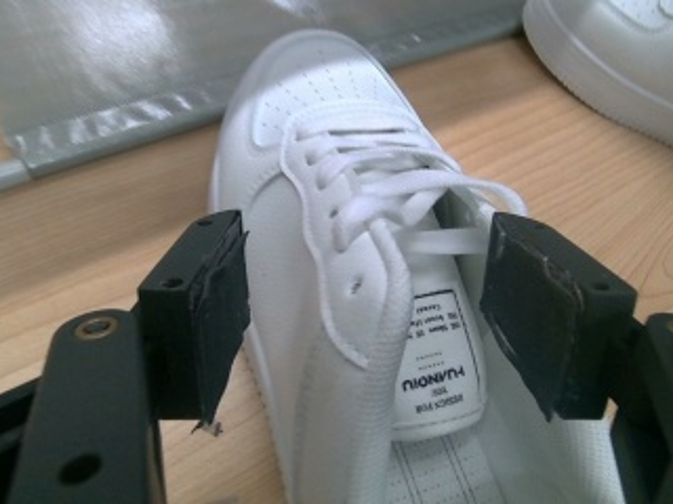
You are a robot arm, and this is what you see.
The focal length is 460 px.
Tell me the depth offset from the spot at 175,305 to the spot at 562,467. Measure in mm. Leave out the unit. 57
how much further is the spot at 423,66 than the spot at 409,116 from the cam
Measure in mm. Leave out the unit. 126
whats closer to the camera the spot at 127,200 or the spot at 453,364 spot at 453,364
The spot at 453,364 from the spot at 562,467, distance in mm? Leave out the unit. 42
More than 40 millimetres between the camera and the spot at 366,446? yes
